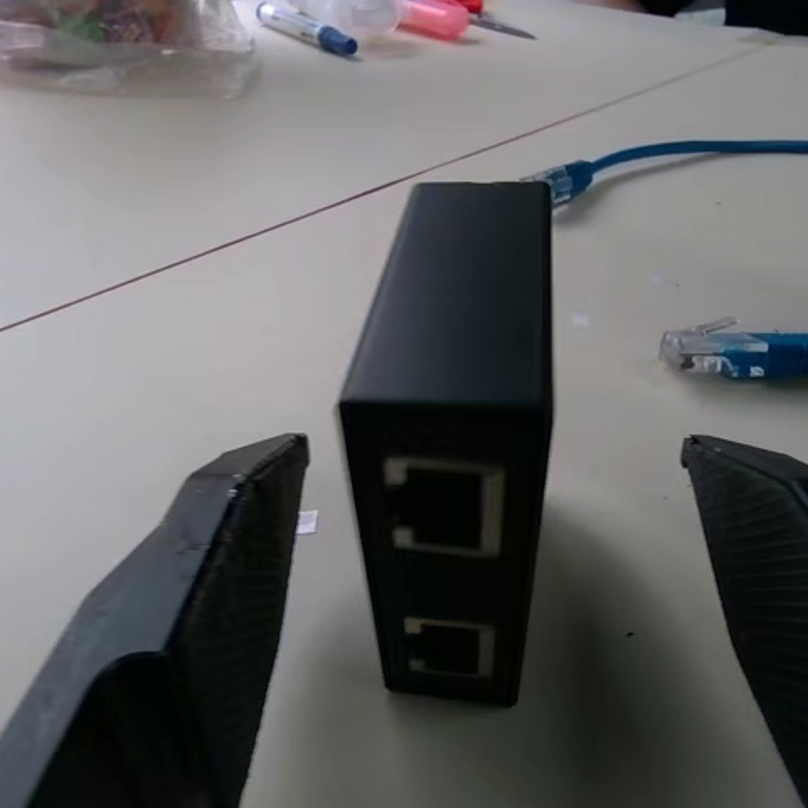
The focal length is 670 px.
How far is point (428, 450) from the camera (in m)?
0.070
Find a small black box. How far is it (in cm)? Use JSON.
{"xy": [448, 436], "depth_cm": 6.9}
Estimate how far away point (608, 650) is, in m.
0.103
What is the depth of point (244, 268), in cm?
20.4
